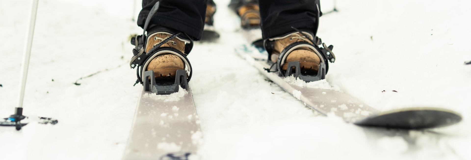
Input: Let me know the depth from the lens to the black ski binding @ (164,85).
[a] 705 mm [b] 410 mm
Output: [a]
